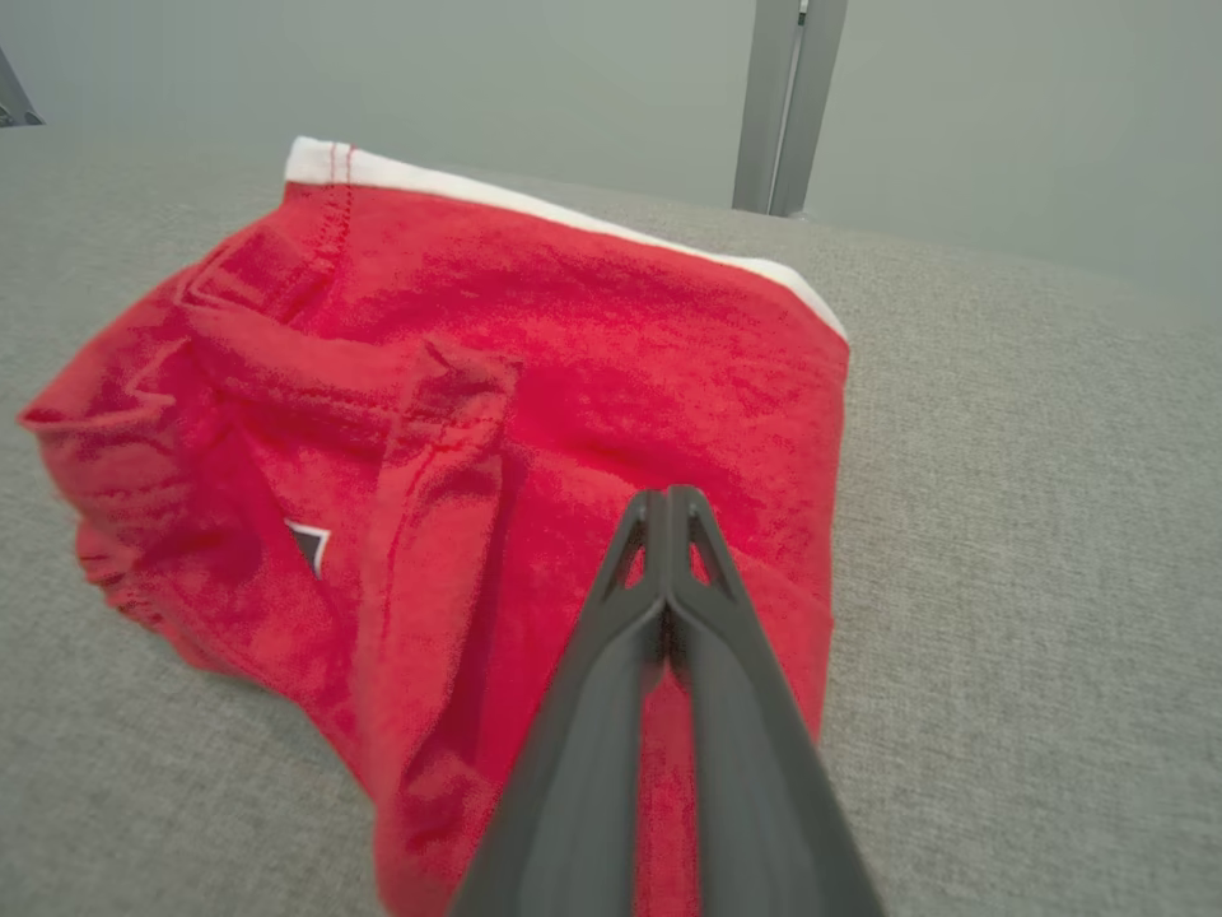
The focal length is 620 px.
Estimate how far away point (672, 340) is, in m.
0.14
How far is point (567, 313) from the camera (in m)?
0.14
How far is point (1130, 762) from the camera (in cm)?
13.7
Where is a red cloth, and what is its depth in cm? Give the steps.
Position in the image: (331, 352)
Edge pixels: (278, 691), (749, 261)
Apparent size = sqrt((749 - 278)^2 + (691 - 261)^2) = 638 px
True size ≈ 13.3 cm
Depth = focal length * true size / apparent size = 620 * 13.3 / 638 = 12.9 cm
